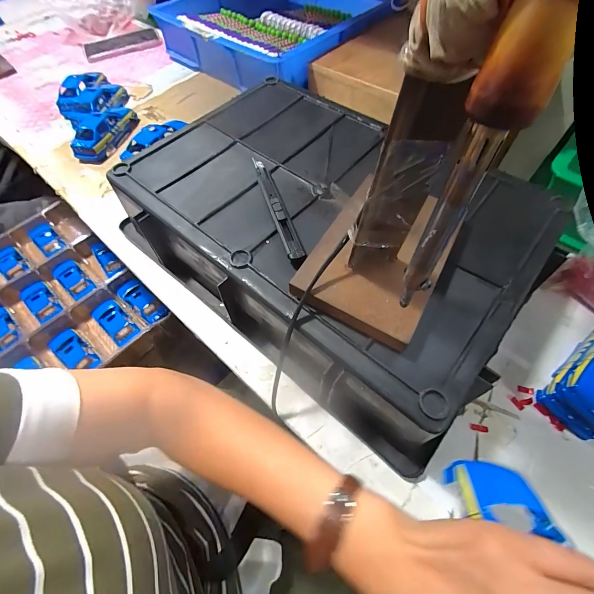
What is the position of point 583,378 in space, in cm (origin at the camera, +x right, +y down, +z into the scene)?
(24.1, 6.9, 25.9)

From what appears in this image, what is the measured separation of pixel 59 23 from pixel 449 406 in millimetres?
1163

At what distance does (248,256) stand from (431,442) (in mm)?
231

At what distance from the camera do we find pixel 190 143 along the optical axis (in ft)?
1.192

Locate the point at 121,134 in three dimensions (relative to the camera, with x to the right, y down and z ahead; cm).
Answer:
(-30.2, -28.1, 53.1)

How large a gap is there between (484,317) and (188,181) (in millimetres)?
316

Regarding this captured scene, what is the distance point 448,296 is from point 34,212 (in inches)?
36.94

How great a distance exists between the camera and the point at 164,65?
0.671 m

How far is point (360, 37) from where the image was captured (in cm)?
55.2

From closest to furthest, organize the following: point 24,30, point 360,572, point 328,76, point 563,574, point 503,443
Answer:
point 563,574
point 360,572
point 503,443
point 328,76
point 24,30

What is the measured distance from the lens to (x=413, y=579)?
16.5 centimetres

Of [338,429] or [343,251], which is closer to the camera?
[343,251]

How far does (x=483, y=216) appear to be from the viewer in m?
0.300

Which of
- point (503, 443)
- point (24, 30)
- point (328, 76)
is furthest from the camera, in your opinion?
point (24, 30)

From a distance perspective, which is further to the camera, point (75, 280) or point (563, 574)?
point (75, 280)

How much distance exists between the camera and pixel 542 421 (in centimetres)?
28.4

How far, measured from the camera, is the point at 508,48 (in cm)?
8.7

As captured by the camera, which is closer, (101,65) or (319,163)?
(319,163)

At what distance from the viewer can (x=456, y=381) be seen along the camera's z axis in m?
0.217

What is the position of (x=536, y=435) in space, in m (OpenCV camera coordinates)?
(0.217, 0.126, 0.279)

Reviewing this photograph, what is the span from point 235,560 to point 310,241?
329 millimetres

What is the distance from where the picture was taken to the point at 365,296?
23.8 centimetres

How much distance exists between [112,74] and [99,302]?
489mm
